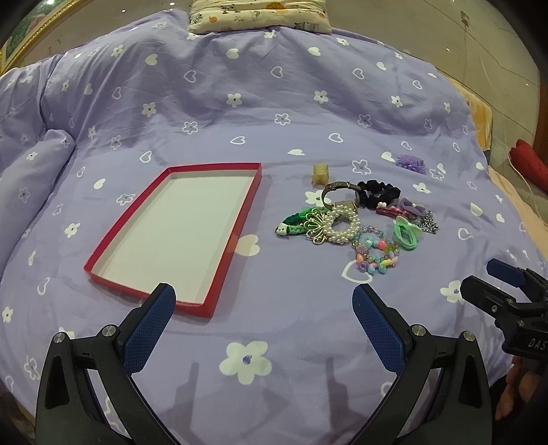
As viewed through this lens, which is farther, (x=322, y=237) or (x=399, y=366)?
(x=322, y=237)

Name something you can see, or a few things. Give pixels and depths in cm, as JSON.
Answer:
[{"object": "tray", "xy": [178, 236], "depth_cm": 29.2}]

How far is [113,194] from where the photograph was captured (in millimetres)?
374

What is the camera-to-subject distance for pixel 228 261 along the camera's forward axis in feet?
0.786

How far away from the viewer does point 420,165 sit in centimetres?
37.3

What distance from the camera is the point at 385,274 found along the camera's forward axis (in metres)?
0.216

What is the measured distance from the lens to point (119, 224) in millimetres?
293

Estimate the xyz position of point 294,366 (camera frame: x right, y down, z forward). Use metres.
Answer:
(0.024, 0.112, 0.140)

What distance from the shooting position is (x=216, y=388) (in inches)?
5.06

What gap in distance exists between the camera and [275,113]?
1.683 ft

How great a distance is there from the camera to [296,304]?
19.9 centimetres

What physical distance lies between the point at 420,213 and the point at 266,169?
293 millimetres

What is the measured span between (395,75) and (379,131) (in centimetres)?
24.0

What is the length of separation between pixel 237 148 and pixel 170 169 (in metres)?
0.155

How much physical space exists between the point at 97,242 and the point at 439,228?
1.910ft

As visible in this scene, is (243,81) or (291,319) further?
(243,81)

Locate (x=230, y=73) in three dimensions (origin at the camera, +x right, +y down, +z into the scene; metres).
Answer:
(-0.093, -0.416, 0.464)

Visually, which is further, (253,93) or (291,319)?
(253,93)
